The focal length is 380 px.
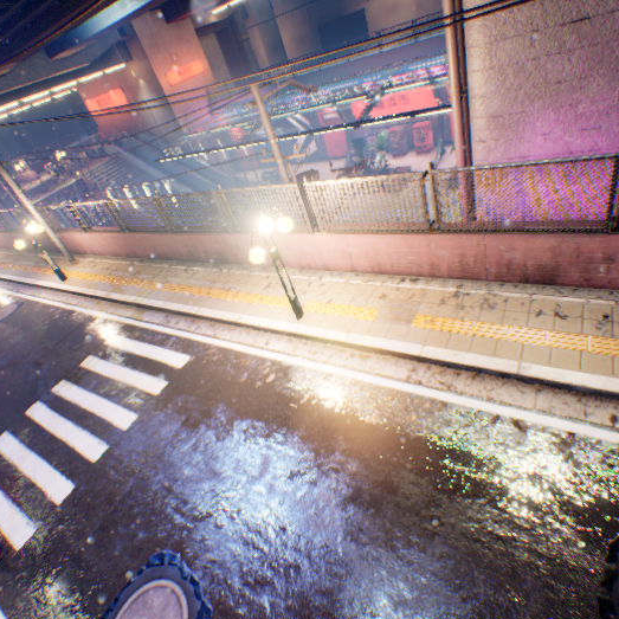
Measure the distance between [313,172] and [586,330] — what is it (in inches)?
316

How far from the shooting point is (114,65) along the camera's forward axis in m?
29.2

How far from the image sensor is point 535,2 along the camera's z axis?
17.5 ft

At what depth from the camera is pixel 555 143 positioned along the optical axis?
6.44 m

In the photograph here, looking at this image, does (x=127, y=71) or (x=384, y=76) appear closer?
(x=384, y=76)

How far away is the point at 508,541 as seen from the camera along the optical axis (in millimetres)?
4326

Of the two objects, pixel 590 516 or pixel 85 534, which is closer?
pixel 590 516

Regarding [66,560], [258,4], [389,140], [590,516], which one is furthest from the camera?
[258,4]

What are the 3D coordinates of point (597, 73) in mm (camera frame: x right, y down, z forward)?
(4299, -3540, 5582)

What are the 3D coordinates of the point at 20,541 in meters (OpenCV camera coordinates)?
(-4.57, 3.64, 6.10)

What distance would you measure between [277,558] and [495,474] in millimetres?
2854

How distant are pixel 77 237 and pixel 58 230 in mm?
1297

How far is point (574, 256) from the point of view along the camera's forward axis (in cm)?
597

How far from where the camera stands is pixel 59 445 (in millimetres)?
7472

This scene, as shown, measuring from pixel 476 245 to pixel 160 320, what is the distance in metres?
7.69

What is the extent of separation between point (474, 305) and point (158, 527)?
6079 millimetres

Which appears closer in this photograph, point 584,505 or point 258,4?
point 584,505

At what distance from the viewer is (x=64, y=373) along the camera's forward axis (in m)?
9.35

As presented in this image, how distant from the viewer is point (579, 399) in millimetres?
5202

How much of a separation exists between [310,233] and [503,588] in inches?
257

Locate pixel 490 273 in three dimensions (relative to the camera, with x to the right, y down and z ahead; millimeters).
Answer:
(3240, -662, 6881)

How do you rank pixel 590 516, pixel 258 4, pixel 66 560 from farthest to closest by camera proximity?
pixel 258 4 → pixel 66 560 → pixel 590 516

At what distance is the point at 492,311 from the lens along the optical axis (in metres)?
6.50
